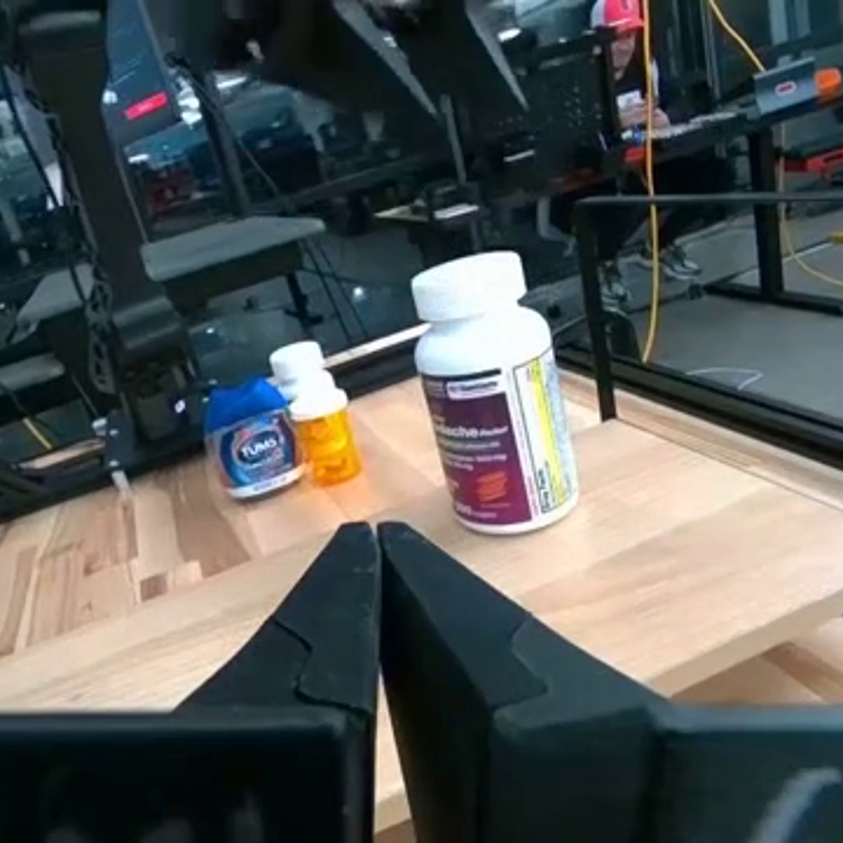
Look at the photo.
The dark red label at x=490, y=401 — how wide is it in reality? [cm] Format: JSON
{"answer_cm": 3.5}
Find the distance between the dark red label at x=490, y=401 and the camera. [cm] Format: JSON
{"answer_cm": 33.8}
